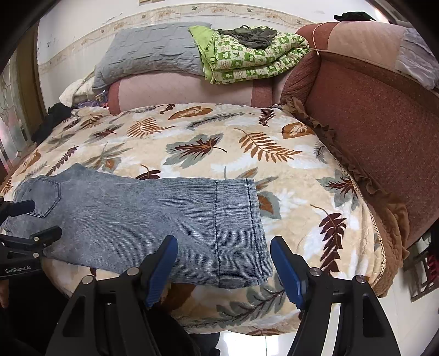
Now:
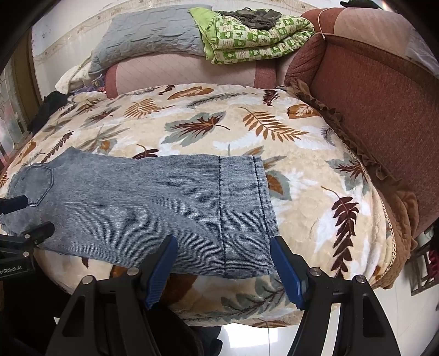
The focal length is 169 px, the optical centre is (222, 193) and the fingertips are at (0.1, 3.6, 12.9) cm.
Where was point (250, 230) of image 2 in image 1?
[242, 246]
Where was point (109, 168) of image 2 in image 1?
[115, 187]
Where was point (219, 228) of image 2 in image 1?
[215, 244]
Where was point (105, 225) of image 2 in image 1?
[113, 240]
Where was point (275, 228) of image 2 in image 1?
[264, 244]
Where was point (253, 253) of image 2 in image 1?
[243, 266]
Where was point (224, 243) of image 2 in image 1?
[219, 257]
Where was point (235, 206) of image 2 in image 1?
[229, 225]
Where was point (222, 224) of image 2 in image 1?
[217, 241]
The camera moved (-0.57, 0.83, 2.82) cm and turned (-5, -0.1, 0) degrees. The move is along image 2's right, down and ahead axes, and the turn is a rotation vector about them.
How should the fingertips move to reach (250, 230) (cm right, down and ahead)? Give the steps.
Same point in image 1: (242, 246)
Lens distortion: small
With the camera's turn undone = (242, 246) rotated by (5, 0.1, 0) degrees = (242, 230)
Shift in x = 242 - 250 = -8 px, too small to triangulate
Estimated depth ≈ 18.2 cm
Right of the camera ≈ 3.1 cm
Down from the camera ≈ 4.2 cm
Offset = (right, down, depth) - fingertips = (3.1, 4.2, 18.2) - (0.1, 3.6, 12.9) = (3.0, 0.6, 5.3) cm
Between the fingers? no
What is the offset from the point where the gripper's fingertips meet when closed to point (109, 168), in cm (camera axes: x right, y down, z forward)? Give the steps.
Same point in image 1: (115, 187)
Lens distortion: too large to triangulate
Estimated depth ≈ 22.9 cm
Right of the camera ≈ -18.5 cm
Down from the camera ≈ -4.1 cm
Offset = (right, down, depth) - fingertips = (-18.5, -4.1, 22.9) - (0.1, 3.6, 12.9) = (-18.6, -7.7, 10.0) cm
Between the fingers? no
